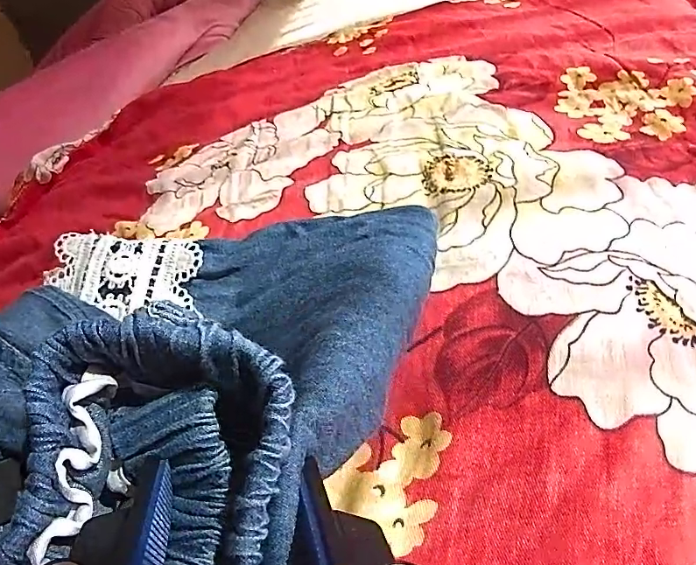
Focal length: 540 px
1. How do the spot at (451, 131) and the spot at (404, 42) compare, which is closer to the camera?
spot at (451, 131)
2. How far does the spot at (105, 334) lie from the point of view of this shot, in centimetres? Digits only.
12.1
3. What's the camera depth reading for the spot at (222, 244), in centimetres? Digits only.
21.4
4. Check whether the distance from the camera to the spot at (403, 498) is below 30 cm. Return a boolean.
True
5. Depth to the spot at (288, 438), please. Answer in centimetres. Digits only.
11.1
